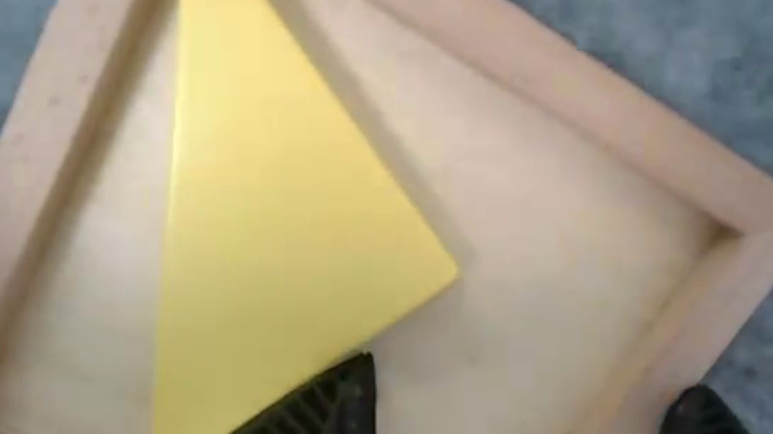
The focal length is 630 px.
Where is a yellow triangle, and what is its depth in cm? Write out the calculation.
Location: (301, 251)
Edge pixels: (170, 208), (425, 224)
Span in pixels = √((425 − 170)² + (224 − 208)²) = 256 px
Real span ≈ 4.1 cm
Depth = focal length × real span ÷ span in pixels = 630 × 4.1 ÷ 256 = 10.1 cm
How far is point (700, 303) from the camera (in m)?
0.11
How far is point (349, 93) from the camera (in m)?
0.10
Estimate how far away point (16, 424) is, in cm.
12.2
